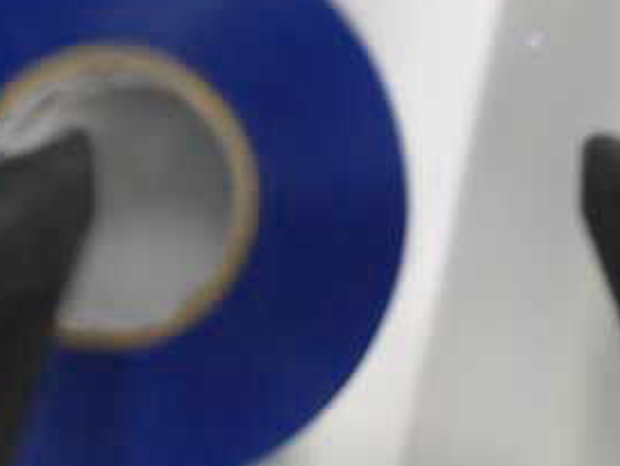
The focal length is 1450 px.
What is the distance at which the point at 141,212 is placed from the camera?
19.1cm

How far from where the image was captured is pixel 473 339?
0.672 ft

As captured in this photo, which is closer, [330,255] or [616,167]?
[616,167]

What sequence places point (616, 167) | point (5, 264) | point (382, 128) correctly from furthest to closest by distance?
1. point (382, 128)
2. point (616, 167)
3. point (5, 264)

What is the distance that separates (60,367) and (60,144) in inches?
1.52

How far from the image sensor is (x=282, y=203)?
18.1 centimetres

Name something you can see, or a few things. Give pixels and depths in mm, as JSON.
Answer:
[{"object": "blue tape roll", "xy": [289, 258], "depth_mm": 182}]

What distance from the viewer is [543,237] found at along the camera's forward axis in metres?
0.202

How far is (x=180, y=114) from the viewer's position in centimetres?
19.2

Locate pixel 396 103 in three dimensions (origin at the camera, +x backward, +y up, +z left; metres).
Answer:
(-0.200, 0.018, -0.012)

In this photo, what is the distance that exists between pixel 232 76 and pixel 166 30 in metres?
0.010

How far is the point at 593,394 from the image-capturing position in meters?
0.194

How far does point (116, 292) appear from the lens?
19.0 centimetres

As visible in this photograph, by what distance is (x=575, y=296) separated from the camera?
20.0cm

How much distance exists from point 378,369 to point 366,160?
36mm

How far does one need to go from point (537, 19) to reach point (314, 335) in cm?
5.4

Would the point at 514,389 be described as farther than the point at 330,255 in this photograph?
Yes

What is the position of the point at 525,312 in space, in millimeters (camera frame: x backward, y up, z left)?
(-204, -11, -30)
